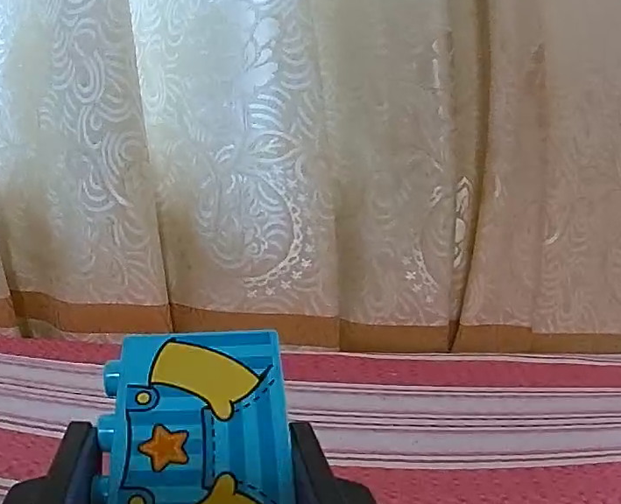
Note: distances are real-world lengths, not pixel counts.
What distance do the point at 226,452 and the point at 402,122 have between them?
0.39 m

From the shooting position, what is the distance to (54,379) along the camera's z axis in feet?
1.27

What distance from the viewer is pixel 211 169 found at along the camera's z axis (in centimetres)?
45.2

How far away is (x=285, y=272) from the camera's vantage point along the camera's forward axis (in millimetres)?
475

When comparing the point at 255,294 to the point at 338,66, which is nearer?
the point at 338,66

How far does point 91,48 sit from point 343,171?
0.784ft

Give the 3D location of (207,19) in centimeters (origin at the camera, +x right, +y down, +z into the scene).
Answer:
(-7.8, -19.7, 41.9)

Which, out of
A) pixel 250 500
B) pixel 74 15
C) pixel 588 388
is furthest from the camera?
pixel 588 388

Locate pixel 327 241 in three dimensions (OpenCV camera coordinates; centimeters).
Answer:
(1.5, -0.9, 47.1)

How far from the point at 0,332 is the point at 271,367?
45.0 cm

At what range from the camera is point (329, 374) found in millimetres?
437

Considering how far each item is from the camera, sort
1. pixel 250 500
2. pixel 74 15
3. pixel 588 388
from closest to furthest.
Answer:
pixel 250 500 → pixel 74 15 → pixel 588 388

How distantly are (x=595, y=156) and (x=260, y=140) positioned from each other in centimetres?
31.9

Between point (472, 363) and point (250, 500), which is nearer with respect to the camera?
point (250, 500)

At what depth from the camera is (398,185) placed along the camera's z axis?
469 millimetres

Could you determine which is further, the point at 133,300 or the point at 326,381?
the point at 133,300

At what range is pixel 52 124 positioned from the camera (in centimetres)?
42.5

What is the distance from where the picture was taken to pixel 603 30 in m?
0.43

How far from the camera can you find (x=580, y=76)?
44.0 cm

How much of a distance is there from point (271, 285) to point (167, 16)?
0.839 ft

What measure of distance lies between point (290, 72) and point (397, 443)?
0.958 feet

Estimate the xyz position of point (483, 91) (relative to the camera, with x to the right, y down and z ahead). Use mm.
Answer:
(159, -141, 447)

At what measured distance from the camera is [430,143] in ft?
1.49
